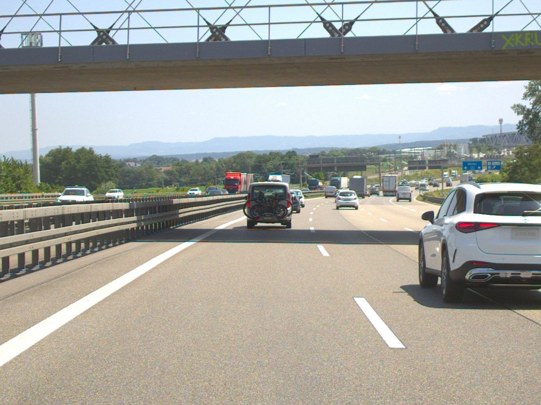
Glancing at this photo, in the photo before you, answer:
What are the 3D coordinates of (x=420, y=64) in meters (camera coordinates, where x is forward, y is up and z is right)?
(43.90, 4.44, 4.88)

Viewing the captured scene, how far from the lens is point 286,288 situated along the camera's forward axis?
2043 cm

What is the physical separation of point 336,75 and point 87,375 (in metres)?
38.6

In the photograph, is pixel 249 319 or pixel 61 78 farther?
pixel 61 78

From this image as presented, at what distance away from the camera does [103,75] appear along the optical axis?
155 feet

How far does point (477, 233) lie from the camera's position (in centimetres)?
1656

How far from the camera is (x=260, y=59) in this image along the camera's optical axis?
41693 millimetres

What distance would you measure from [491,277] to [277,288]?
496cm

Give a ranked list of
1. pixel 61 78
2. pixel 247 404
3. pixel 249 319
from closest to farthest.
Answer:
pixel 247 404 → pixel 249 319 → pixel 61 78

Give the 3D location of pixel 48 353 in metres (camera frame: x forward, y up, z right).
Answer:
(12.33, -1.37, -2.02)

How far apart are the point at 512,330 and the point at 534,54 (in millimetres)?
26379

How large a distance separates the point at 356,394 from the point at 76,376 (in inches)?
94.5

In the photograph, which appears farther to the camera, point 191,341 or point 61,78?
point 61,78

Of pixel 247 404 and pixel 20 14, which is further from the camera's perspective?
pixel 20 14

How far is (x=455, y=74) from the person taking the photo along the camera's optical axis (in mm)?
48647

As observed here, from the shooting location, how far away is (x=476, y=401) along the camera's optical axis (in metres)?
9.75

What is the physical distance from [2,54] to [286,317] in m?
29.5

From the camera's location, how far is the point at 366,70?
45.9 metres

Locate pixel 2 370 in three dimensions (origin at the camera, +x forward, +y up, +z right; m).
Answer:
(11.29, -1.39, -2.23)

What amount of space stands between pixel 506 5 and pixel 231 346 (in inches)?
1136

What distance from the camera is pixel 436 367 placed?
11.6 meters

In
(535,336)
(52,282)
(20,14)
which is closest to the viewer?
(535,336)

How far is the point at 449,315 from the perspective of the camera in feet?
54.0
